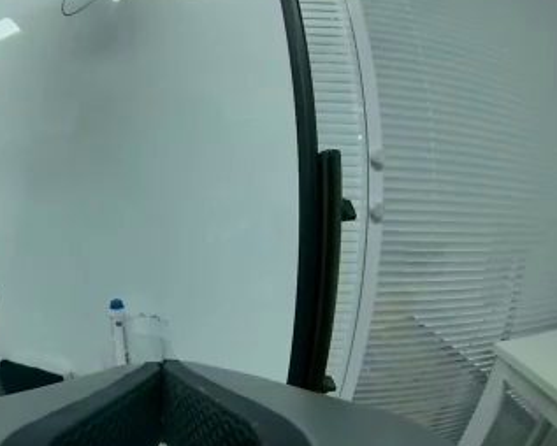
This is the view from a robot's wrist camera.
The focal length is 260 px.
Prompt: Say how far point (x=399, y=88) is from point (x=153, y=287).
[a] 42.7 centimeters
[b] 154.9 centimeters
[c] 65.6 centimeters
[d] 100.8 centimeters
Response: [c]

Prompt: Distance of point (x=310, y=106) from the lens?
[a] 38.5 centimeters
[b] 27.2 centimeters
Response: [b]

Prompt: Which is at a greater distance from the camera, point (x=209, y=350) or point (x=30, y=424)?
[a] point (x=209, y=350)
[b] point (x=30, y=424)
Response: [a]

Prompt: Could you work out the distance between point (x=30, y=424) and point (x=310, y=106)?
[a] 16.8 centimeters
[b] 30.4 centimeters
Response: [b]

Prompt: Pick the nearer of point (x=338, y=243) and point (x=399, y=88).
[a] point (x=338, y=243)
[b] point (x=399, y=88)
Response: [a]

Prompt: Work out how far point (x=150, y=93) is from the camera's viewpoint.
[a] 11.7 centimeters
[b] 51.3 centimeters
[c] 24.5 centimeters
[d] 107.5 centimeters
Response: [c]

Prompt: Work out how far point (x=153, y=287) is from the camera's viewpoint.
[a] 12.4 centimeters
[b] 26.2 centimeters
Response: [b]

